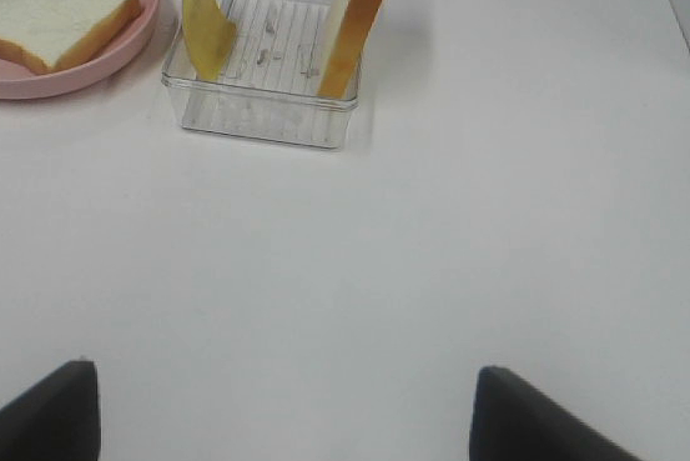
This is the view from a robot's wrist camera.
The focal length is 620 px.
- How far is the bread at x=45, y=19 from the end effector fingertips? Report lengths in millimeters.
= 440
